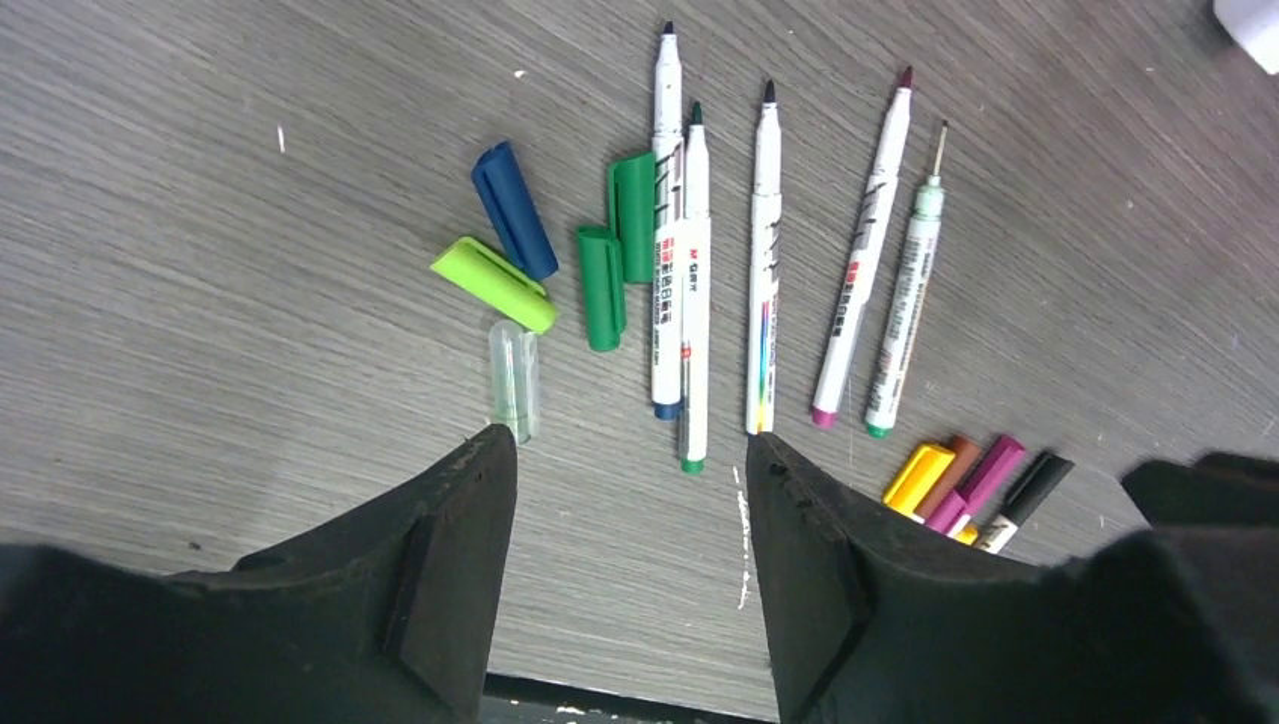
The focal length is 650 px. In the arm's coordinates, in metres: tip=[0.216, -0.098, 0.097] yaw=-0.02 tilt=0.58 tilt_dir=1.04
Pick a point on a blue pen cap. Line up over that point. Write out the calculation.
Blue pen cap: pixel (495, 174)
Going straight down, the gripper lands at: (555, 331)
Gap right in the picture ~ -0.018 m
Gap up in the picture ~ 0.054 m
Picture right, in the arm's axes = (cos(yaw), sin(yaw)) = (cos(-0.02), sin(-0.02)) = (1.000, -0.020)
Picture up, in the arm's axes = (-sin(yaw), cos(yaw)) = (0.020, 1.000)
Move = gap right * picture right + gap up * picture up = -0.018 * (1.000, -0.020) + 0.054 * (0.020, 1.000) = (-0.017, 0.054) m
Goal = tip + move = (0.216, -0.098) + (-0.017, 0.054) = (0.199, -0.044) m
Length of the move = sqrt((-0.017)**2 + 0.054**2) = 0.057 m
Already lined up (within 0.02 m)? 0.057 >= 0.02, so no
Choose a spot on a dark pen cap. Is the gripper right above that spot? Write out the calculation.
Dark pen cap: pixel (1050, 468)
Going straight down, the gripper lands at: (555, 331)
Gap right in the picture ~ 0.240 m
Gap up in the picture ~ -0.090 m
Picture right, in the arm's axes = (cos(yaw), sin(yaw)) = (cos(-0.02), sin(-0.02)) = (1.000, -0.020)
Picture up, in the arm's axes = (-sin(yaw), cos(yaw)) = (0.020, 1.000)
Move = gap right * picture right + gap up * picture up = 0.240 * (1.000, -0.020) + (-0.090) * (0.020, 1.000) = (0.238, -0.095) m
Goal = tip + move = (0.216, -0.098) + (0.238, -0.095) = (0.454, -0.193) m
Length of the move = sqrt(0.238**2 + (-0.095)**2) = 0.256 m
Lined up (within 0.02 m)? 0.256 >= 0.02, so no
